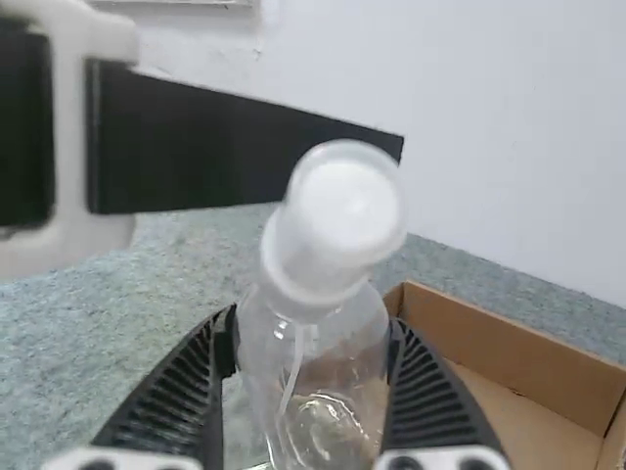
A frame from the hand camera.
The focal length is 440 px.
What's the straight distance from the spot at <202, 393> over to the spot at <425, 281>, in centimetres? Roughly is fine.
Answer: 37
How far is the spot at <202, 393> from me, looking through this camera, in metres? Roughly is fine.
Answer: 0.10
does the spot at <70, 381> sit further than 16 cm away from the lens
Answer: Yes
